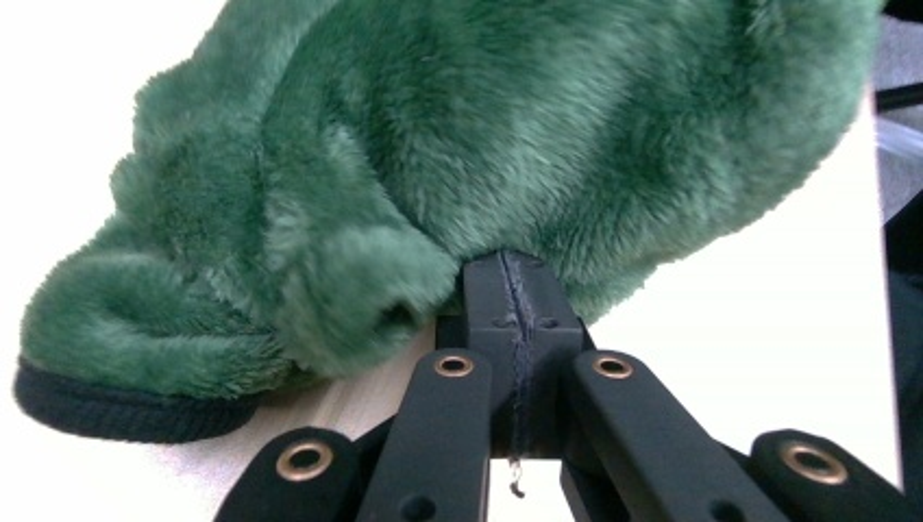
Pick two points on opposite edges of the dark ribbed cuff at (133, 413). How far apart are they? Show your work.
True span ≈ 1.1 cm
Edge pixels: (129, 441), (137, 389)
Apparent span = √((137 - 129)² + (441 - 389)²) = 53 px
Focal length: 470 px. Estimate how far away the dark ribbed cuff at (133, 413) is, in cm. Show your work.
Distance from the camera = focal length × true span / apparent span = 470 × 1.1 / 53 = 9.8 cm
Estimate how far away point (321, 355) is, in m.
0.102
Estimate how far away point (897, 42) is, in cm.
130.6
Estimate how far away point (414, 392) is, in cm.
6.6
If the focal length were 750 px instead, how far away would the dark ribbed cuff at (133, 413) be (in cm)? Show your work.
Distance from the camera = focal length × true span / apparent span = 750 × 1.1 / 53 = 15.6 cm
